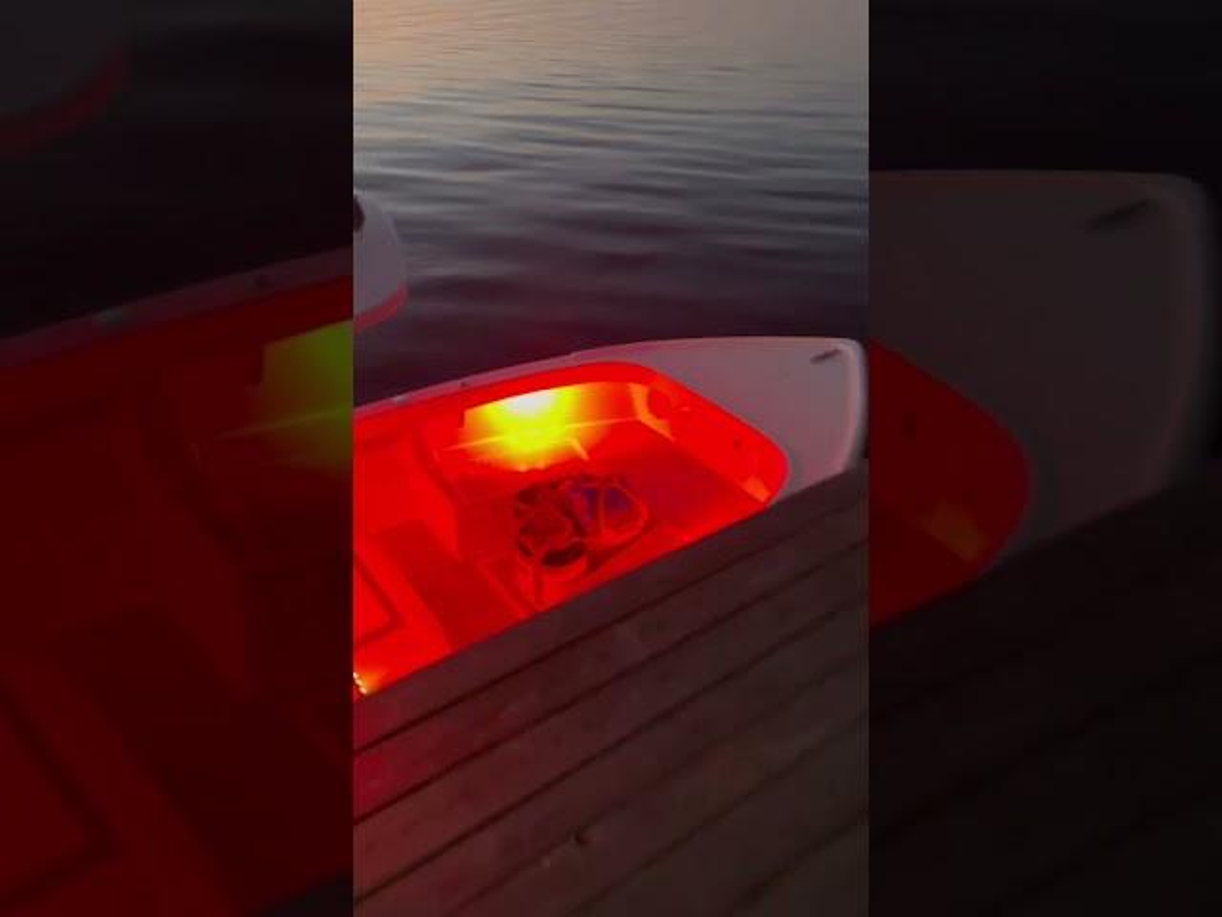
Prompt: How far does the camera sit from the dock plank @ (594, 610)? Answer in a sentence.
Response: The range from the camera to the dock plank @ (594, 610) is 4.55 meters.

